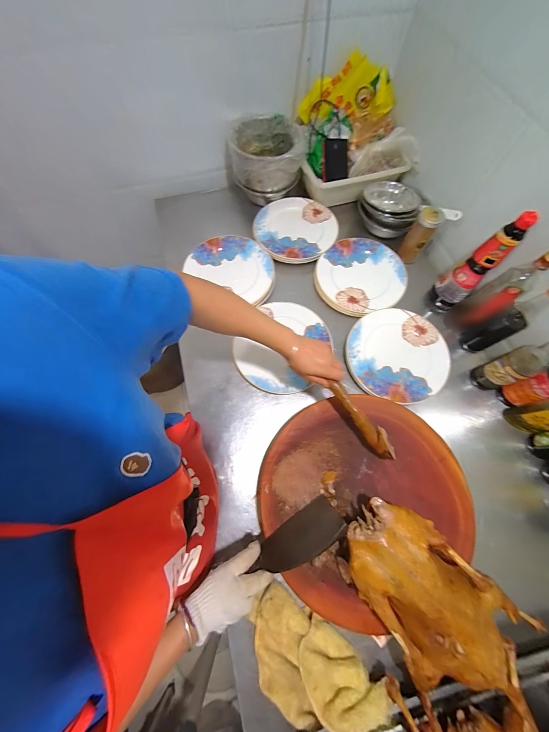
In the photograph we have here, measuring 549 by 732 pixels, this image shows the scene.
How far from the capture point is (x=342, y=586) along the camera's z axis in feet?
1.453

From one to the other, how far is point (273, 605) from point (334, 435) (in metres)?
0.338

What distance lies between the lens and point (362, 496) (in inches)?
19.46

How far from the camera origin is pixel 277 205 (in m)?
0.833

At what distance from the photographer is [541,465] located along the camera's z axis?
59.0 cm

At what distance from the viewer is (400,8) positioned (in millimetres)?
654

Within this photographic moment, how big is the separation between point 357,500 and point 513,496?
0.514 m

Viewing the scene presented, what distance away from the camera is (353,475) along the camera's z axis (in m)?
0.508

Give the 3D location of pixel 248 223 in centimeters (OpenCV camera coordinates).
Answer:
(-9.0, -50.2, 88.5)

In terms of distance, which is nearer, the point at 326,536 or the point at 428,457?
the point at 326,536

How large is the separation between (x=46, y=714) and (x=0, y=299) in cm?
24.6

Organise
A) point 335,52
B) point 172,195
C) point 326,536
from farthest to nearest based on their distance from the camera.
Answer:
point 172,195 > point 335,52 > point 326,536

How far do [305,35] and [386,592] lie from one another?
122.4 cm

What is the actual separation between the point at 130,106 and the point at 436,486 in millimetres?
1253

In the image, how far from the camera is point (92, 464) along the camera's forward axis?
183 mm

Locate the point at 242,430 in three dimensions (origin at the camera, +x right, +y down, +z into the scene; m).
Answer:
(-0.079, 0.157, 0.613)

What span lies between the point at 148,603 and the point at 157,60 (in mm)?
1134

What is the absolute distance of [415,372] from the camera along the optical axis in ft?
2.071

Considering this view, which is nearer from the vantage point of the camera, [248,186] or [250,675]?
[250,675]

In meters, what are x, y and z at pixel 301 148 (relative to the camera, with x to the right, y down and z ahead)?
(0.074, -0.593, 0.684)

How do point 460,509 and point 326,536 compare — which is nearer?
point 326,536

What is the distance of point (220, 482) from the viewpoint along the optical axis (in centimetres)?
56.9

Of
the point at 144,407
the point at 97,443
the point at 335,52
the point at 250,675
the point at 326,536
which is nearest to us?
the point at 97,443
